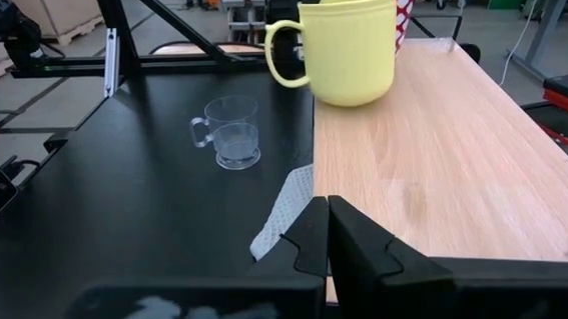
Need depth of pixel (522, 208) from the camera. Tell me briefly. Estimated at 8.0 in.
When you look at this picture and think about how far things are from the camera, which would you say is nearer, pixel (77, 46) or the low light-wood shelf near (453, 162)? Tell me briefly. The low light-wood shelf near (453, 162) is closest.
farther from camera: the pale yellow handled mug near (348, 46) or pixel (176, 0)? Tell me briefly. Probably pixel (176, 0).
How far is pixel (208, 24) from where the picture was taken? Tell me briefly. It's roughly 138.6 in from the lens.
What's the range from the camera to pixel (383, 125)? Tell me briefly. 11.2 in or so.
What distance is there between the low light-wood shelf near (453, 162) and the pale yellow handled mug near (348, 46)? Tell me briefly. Looks like 4.9 in.
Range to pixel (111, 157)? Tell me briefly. Roughly 20.1 in from the viewpoint.
